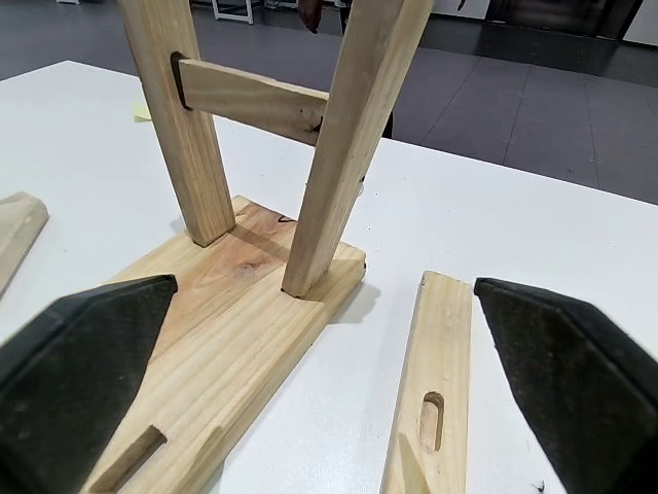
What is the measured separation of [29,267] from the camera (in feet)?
0.85

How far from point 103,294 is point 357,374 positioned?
16.1cm

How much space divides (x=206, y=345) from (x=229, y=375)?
0.085 feet

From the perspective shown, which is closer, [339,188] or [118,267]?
[339,188]

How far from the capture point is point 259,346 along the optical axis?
0.19 meters

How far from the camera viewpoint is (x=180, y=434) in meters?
0.16

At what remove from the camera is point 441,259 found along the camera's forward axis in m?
0.27

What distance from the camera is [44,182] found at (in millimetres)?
343

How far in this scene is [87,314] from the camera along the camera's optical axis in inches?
2.47

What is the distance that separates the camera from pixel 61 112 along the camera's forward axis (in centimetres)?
47.7

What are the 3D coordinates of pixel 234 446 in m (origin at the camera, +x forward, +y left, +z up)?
(0.170, 0.050, -0.099)

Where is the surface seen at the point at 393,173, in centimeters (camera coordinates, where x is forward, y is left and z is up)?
(36.7, -7.8, 10.8)

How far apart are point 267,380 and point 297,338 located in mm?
30

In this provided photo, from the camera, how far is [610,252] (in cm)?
28.1

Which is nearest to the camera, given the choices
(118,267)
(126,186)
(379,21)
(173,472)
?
(379,21)

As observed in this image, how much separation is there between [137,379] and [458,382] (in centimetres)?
16.2

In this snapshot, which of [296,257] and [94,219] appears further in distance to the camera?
[94,219]

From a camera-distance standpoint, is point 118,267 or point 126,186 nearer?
point 118,267

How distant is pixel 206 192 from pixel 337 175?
0.407 ft

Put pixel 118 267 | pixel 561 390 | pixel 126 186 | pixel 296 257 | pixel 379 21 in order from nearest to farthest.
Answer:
pixel 561 390, pixel 379 21, pixel 296 257, pixel 118 267, pixel 126 186

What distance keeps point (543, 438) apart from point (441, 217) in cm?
26.7

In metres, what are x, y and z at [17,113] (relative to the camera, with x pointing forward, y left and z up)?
(0.475, 0.481, 0.235)

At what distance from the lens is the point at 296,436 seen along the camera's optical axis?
175 mm
